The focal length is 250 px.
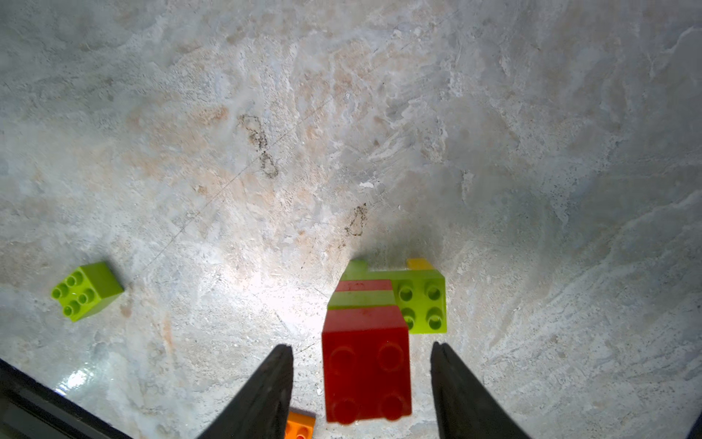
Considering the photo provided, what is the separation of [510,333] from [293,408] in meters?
0.194

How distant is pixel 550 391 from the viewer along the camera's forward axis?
0.205 metres

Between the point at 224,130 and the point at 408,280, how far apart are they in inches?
7.32

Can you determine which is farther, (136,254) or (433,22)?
(136,254)

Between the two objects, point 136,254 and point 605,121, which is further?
point 136,254

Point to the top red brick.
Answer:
(366, 365)

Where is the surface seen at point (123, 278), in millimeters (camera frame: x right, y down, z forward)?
(-208, 51, 218)

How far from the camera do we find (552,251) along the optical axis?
0.200 meters

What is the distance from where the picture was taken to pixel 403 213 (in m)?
0.203

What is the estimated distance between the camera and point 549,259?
7.89 inches

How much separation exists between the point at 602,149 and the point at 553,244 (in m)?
0.080

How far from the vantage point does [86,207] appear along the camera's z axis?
216 mm

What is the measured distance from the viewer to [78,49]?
0.209m

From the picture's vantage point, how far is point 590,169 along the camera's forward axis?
19.6cm

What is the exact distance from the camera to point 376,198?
0.203m

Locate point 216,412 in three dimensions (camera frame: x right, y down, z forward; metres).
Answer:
(-0.125, 0.161, 0.217)

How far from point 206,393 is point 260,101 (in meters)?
0.241
